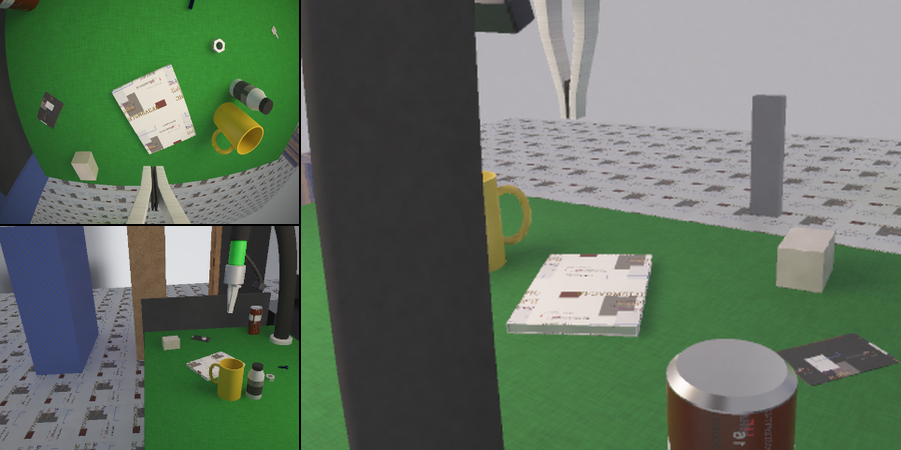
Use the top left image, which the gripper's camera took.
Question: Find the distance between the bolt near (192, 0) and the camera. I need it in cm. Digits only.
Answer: 20.1

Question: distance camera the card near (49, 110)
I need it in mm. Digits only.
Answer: 282

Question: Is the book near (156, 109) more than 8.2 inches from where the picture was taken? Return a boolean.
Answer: true

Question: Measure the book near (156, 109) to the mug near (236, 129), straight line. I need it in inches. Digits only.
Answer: 6.6

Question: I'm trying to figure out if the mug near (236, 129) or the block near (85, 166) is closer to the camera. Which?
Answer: mug

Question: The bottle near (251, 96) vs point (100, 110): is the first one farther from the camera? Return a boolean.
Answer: false

